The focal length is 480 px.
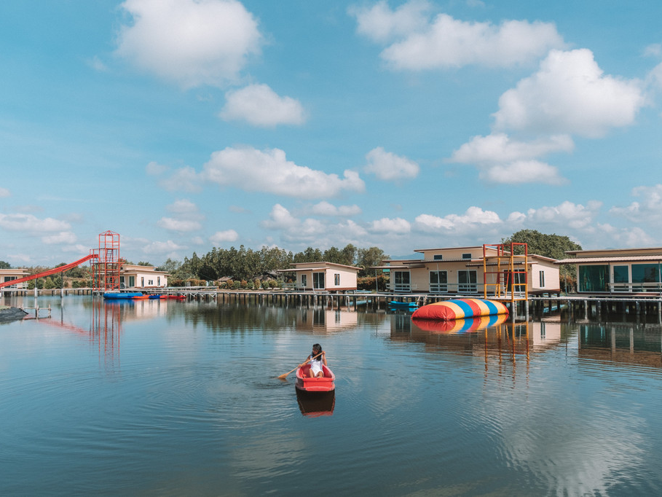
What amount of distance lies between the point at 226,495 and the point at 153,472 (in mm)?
1821

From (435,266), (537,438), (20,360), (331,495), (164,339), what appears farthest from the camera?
(435,266)

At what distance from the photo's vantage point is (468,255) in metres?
47.9

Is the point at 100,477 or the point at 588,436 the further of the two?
the point at 588,436

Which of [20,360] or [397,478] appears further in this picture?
[20,360]

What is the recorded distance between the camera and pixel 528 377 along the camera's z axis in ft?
55.0

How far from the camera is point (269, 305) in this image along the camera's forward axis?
56.0 metres

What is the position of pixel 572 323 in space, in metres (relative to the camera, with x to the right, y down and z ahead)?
(16.57, 5.20, 33.47)

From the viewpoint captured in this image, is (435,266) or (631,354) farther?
(435,266)

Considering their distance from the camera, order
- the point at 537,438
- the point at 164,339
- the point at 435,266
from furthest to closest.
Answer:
the point at 435,266 → the point at 164,339 → the point at 537,438

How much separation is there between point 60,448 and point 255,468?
4.55 metres

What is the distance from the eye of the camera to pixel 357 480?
353 inches

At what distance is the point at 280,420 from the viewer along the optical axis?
40.1ft

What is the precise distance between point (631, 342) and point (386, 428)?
19.1 meters

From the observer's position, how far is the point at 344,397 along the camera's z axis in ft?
47.1

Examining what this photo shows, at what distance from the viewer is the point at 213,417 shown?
1243 cm

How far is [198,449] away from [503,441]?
6.68m

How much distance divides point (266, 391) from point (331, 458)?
5371 mm

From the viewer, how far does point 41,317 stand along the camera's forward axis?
43359mm

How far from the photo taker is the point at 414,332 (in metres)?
29.0

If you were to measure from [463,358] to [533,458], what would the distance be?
10328 mm

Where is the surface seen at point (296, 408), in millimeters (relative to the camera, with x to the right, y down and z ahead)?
(-960, 4395, 13269)

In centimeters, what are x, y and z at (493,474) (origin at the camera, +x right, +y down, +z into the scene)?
(311, 432, 931)
